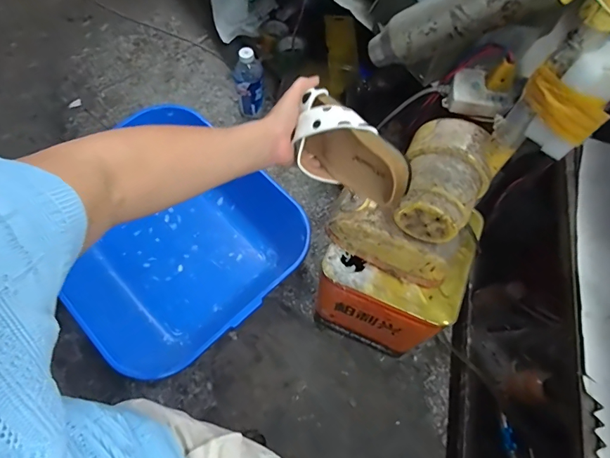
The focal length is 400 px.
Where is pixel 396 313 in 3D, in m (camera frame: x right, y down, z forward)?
(0.156, 0.144, 0.672)

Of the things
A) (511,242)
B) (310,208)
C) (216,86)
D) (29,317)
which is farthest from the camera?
(216,86)

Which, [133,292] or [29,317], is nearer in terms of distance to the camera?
[29,317]

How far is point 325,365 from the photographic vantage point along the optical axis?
938 mm

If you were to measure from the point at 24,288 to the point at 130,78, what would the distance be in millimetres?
1332

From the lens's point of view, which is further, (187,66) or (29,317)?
(187,66)

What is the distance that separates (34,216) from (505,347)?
93.2 centimetres

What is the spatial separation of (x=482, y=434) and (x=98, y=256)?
975 mm

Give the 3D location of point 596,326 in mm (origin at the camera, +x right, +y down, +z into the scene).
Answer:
(368, 123, 499)

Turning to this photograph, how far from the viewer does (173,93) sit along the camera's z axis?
4.279 ft

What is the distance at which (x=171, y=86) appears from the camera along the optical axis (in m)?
1.31

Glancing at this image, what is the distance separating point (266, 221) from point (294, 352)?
34.7cm

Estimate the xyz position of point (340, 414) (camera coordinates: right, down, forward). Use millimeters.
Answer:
(78, 410, 873)

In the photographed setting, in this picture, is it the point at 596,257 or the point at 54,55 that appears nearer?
the point at 596,257

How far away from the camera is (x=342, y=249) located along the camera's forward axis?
27.57 inches

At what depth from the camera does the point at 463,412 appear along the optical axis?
2.680 ft

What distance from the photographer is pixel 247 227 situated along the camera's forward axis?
3.537 ft

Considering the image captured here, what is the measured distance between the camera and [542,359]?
2.840 ft

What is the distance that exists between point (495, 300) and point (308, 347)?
0.44m

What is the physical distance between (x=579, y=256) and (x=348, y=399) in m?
0.56

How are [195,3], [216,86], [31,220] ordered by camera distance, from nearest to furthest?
[31,220] < [216,86] < [195,3]

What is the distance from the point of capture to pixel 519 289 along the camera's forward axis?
2.547 feet

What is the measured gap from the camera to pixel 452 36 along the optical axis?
40.1cm
